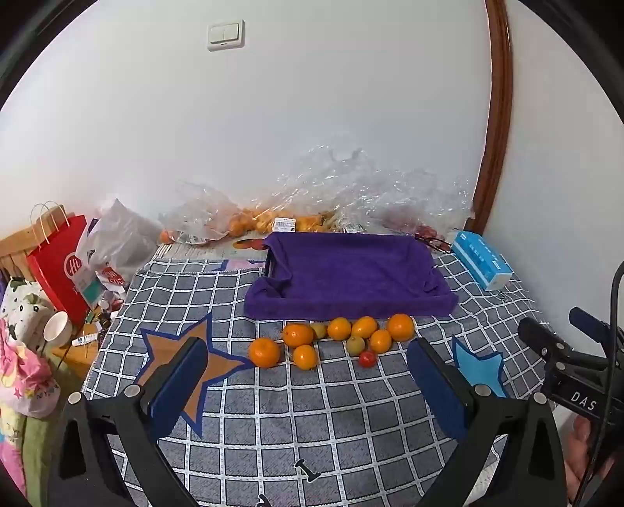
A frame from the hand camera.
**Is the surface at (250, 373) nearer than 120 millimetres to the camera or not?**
No.

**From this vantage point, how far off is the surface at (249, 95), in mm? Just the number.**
444

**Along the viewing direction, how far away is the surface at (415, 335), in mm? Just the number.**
346

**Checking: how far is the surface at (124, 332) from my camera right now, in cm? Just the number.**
30.1

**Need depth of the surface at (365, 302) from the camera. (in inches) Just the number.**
14.0

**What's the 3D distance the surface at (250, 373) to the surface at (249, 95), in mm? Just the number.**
571

